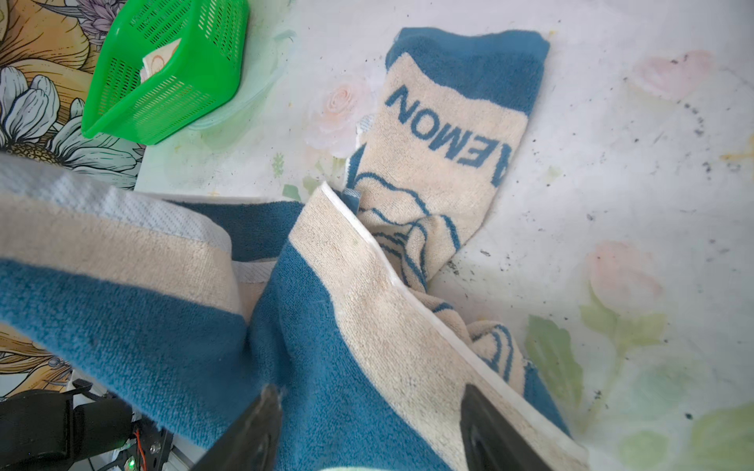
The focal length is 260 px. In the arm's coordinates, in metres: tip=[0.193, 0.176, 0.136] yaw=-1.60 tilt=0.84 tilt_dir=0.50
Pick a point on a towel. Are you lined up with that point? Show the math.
Towel: at (134, 283)
Where the gripper would land if it went straight down: (418, 371)
Offset right in the image: about -0.130 m
Offset up in the image: about 0.045 m
Image right, in the arm's axes = (cos(yaw), sin(yaw)) = (cos(-1.60), sin(-1.60)) = (-0.029, -1.000)
Image up, in the arm's axes = (-sin(yaw), cos(yaw)) = (1.000, -0.029)
Move = offset right * image right + offset up * image up = -0.130 * (-0.029, -1.000) + 0.045 * (1.000, -0.029) = (0.049, 0.129) m
Target = tip + move = (0.193, 0.176) + (0.049, 0.129) = (0.242, 0.305) m
Distance to move = sqrt(0.049^2 + 0.129^2) = 0.138 m
Lined up (within 0.02 m)? 0.138 >= 0.02, so no
